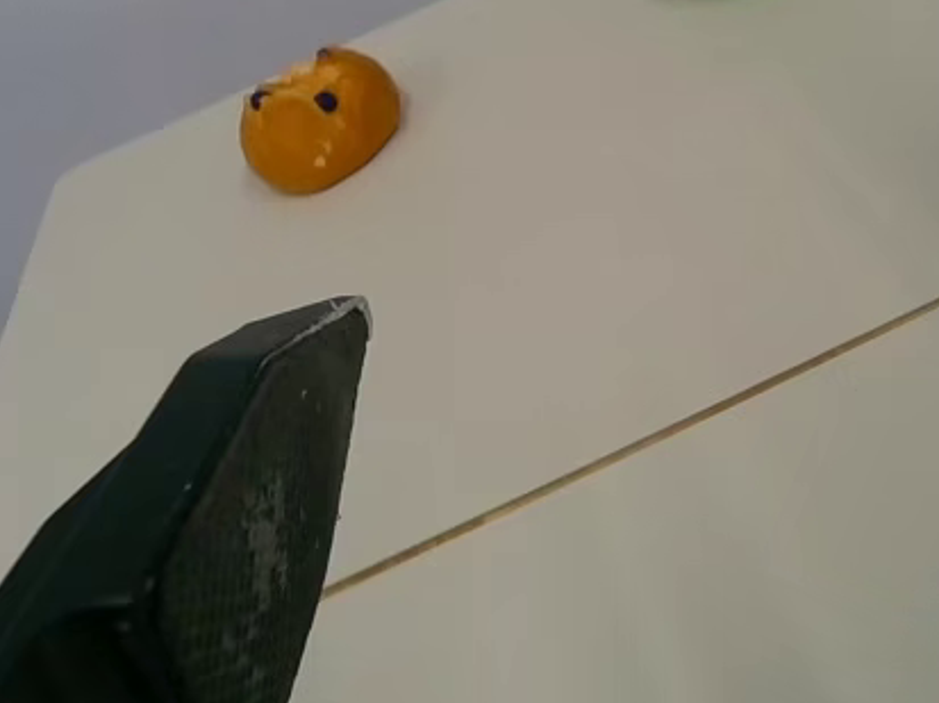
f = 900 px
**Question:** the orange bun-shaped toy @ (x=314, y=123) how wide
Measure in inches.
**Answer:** 3.2 inches

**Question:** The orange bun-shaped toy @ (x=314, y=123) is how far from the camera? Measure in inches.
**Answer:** 17.2 inches

